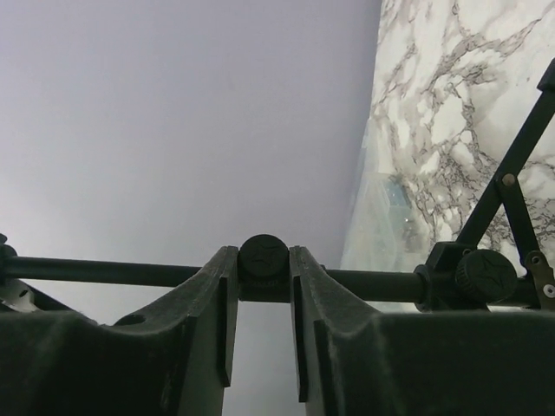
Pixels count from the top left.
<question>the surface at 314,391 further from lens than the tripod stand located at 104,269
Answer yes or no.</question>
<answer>No.</answer>
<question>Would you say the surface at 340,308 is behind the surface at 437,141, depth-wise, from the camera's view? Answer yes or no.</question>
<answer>No.</answer>
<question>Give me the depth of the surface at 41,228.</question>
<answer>64.5 cm.</answer>
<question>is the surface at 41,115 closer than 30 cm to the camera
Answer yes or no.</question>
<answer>No.</answer>
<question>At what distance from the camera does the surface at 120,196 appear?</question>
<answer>63.1 cm.</answer>
